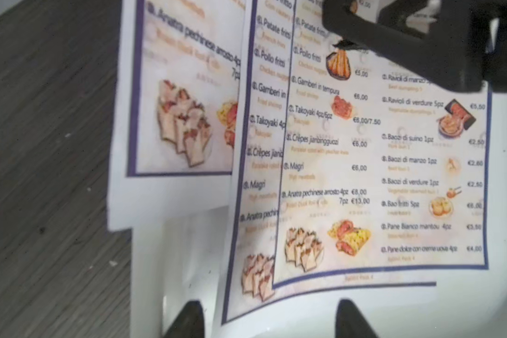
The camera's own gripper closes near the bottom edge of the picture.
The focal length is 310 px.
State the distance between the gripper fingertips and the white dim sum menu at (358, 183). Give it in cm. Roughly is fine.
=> 10 centimetres
